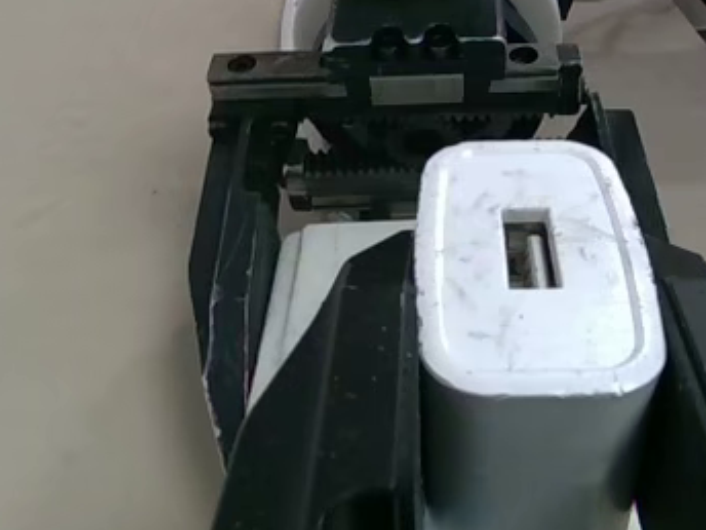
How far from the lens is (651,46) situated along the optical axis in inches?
10.79

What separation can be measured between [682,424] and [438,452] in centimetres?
2.2

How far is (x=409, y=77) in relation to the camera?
0.514 feet

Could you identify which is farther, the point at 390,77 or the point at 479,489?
the point at 390,77

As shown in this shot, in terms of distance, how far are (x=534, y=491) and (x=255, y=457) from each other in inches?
1.09

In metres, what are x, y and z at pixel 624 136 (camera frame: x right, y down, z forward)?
(0.055, -0.026, 0.160)

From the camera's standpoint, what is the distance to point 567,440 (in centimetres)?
7.1

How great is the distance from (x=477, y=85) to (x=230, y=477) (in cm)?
11.3

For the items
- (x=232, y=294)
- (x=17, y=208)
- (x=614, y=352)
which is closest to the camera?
(x=614, y=352)

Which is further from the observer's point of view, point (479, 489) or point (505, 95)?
point (505, 95)

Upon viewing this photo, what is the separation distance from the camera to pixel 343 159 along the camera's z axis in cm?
17.8

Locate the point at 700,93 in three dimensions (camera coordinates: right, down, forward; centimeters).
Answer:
(11.2, -5.5, 24.9)

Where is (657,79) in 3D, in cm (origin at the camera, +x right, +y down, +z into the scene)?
(10.1, -6.2, 25.8)

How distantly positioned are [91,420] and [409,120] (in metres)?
0.09

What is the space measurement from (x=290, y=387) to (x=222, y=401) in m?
0.07

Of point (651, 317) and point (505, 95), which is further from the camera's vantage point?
point (505, 95)

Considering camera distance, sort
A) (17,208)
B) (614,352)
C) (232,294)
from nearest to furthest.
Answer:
(614,352), (232,294), (17,208)

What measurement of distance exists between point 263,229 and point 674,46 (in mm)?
189

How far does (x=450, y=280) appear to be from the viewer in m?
0.08

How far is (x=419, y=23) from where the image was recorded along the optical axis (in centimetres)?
15.3

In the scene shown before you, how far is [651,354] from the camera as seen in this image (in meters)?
0.07

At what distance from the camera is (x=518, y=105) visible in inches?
6.42

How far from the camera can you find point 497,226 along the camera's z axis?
0.269 ft
